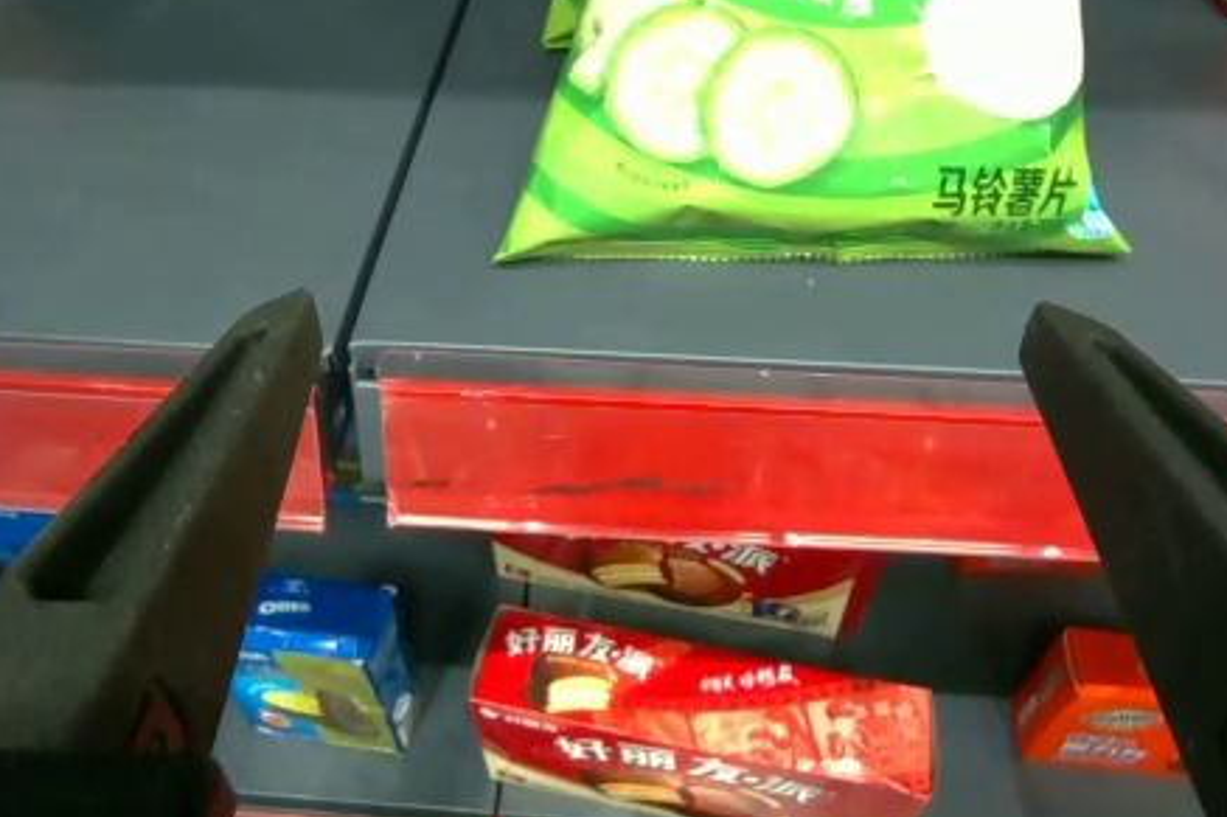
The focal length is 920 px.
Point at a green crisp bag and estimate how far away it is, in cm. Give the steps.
Position in the image: (821, 105)
Opposite edges: (571, 54), (1082, 54)
Size in pixels = 1082 - 571 = 511 px
Actual size ≈ 12.2 cm
Distance = focal length · actual size / size in pixels = 920 · 12.2 / 511 = 22.0 cm
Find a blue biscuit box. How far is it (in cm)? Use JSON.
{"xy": [321, 686], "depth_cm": 48.3}
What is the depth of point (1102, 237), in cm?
23.7
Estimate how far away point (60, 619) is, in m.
0.072
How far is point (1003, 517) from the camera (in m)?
0.228
